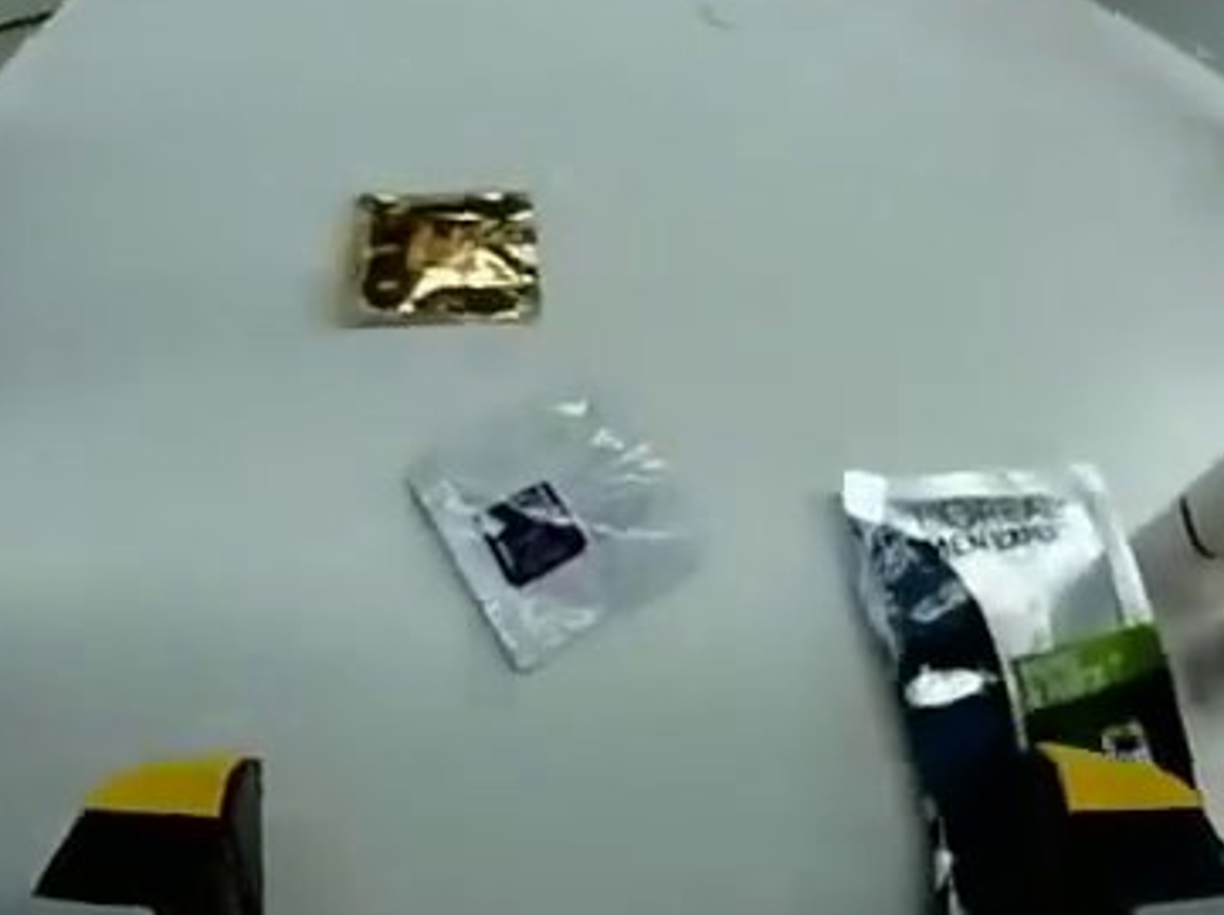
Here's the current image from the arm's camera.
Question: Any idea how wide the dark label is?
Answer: About 2.3 cm.

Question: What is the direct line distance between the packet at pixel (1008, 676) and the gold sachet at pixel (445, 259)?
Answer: About 22.0 cm.

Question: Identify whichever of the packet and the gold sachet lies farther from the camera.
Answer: The gold sachet.

